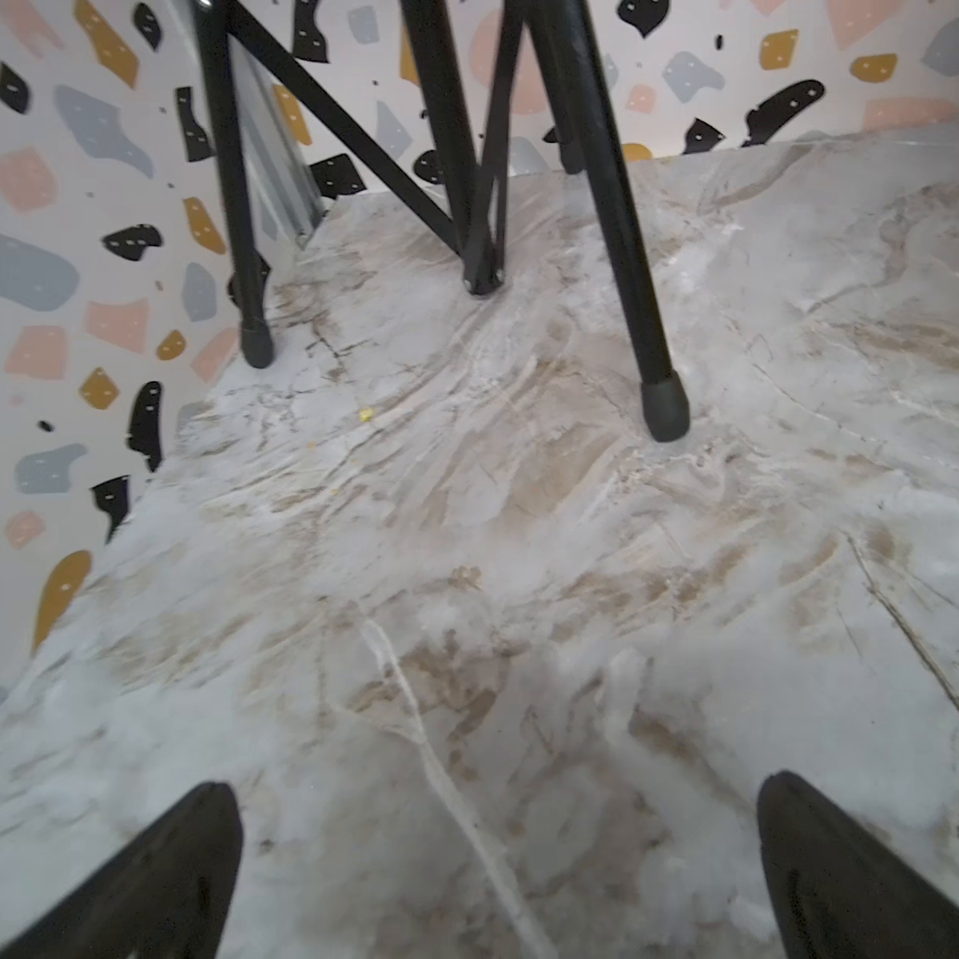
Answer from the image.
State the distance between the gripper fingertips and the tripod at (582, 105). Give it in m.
Roughly 0.19 m.
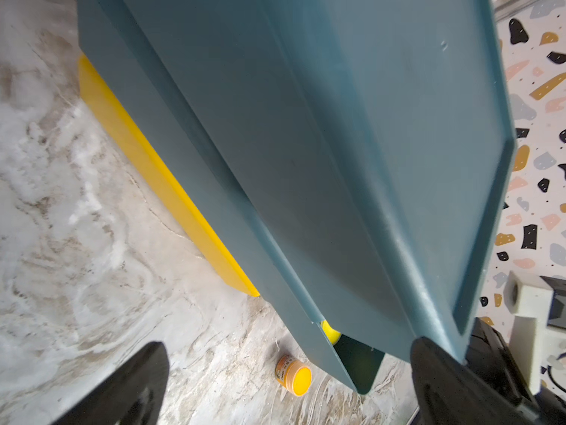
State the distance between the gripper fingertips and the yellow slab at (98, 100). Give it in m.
Roughly 0.20 m.
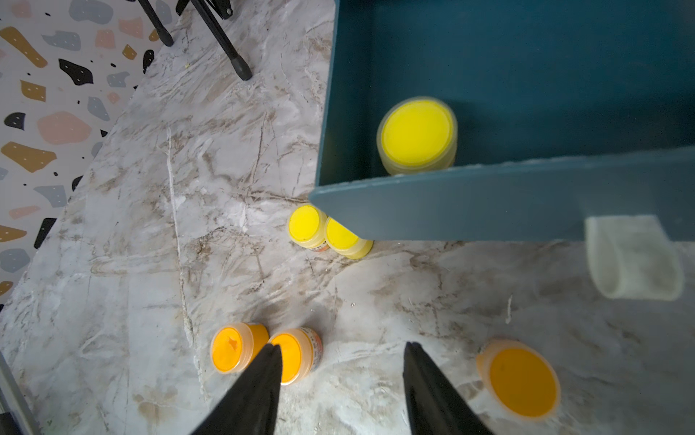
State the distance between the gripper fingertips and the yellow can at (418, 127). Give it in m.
Roughly 0.09 m.
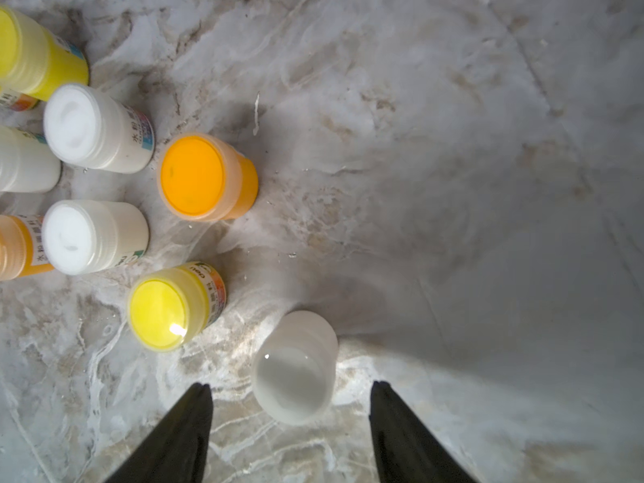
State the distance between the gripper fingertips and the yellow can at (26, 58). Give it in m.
Roughly 0.18 m.
